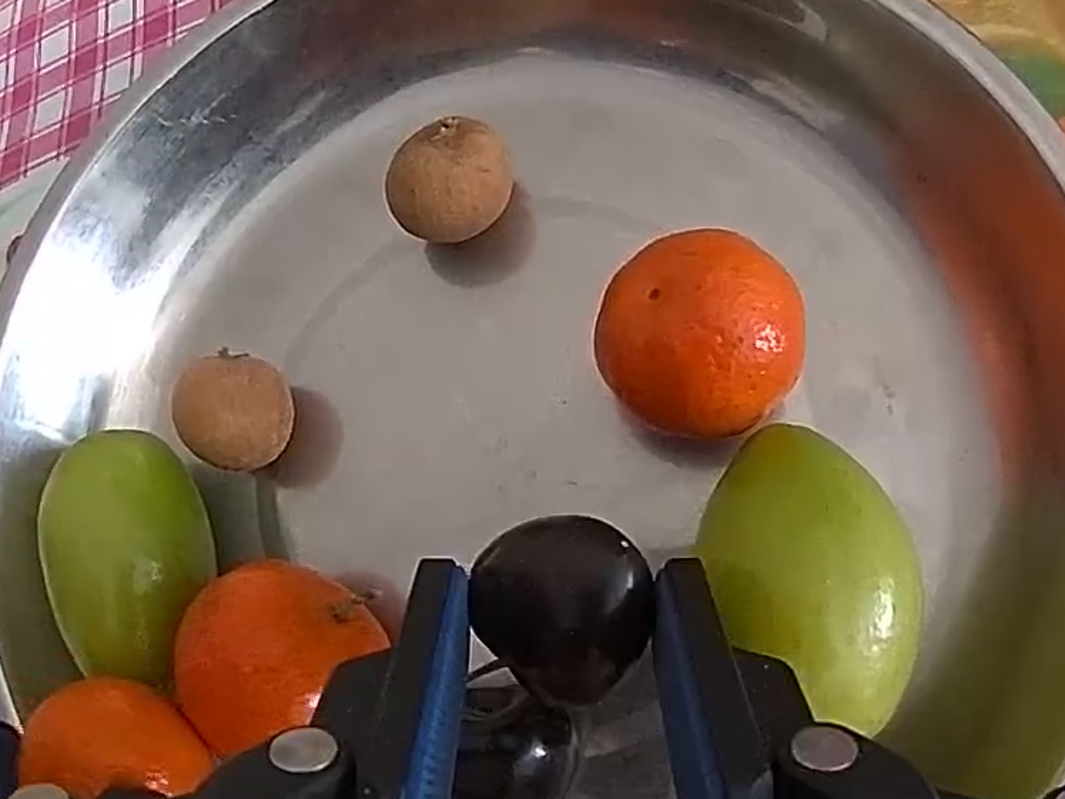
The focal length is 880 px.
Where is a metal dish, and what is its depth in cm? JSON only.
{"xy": [670, 66], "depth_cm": 18.2}
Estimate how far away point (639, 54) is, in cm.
18.3
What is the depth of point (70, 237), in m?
0.172
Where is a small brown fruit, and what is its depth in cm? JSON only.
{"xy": [449, 181], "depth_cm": 16.5}
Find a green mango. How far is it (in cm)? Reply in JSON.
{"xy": [806, 550], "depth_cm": 12.5}
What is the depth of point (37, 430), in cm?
16.8
